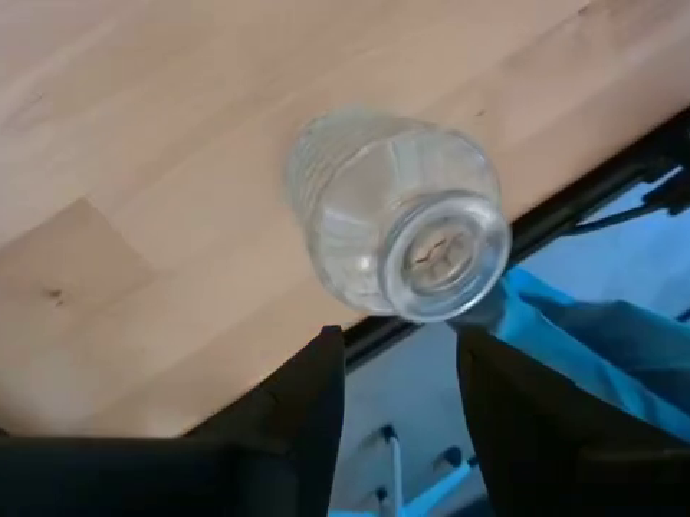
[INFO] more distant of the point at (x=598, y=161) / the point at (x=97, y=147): the point at (x=598, y=161)
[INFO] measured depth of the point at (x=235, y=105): 19.9cm
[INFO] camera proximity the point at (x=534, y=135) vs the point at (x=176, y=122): the point at (x=176, y=122)
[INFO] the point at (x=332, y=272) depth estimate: 16.1cm
